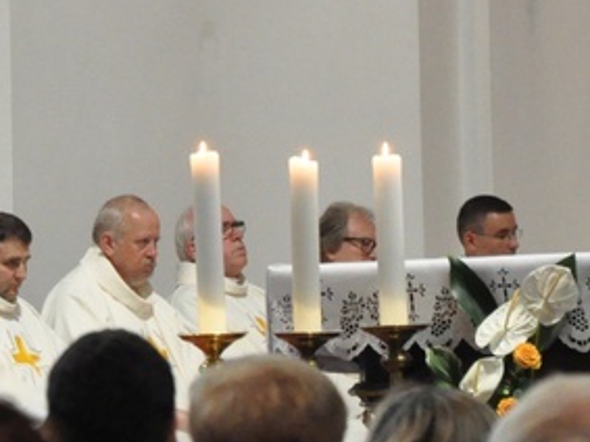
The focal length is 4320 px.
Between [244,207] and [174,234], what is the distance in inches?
16.7

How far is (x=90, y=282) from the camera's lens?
18566 millimetres

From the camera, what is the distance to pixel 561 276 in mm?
10640

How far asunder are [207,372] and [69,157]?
14174 millimetres

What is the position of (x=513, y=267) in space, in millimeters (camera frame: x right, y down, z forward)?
(558, 120, 11060)

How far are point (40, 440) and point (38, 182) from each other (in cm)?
1707

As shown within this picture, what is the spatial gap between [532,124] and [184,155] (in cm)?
199

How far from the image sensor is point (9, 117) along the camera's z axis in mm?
21390

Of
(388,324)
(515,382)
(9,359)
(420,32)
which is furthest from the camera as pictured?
(420,32)

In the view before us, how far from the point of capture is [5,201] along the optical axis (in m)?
21.3

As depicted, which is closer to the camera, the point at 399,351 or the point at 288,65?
the point at 399,351

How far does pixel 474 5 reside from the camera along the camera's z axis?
21.4 m

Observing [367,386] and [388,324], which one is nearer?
[388,324]

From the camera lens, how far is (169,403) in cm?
697

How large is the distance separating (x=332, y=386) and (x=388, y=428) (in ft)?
0.58

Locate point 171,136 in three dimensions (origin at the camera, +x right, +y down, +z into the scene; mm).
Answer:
(-601, -413, 21118)

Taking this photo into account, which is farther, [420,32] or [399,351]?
[420,32]

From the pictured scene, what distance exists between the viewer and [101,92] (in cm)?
2124

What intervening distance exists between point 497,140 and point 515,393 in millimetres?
11091

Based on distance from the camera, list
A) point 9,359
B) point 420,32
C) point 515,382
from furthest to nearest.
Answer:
point 420,32
point 9,359
point 515,382

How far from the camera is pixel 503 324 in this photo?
10.6 metres

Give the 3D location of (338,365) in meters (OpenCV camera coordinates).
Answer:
(0.12, 0.40, 11.99)

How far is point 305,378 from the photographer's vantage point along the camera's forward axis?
264 inches
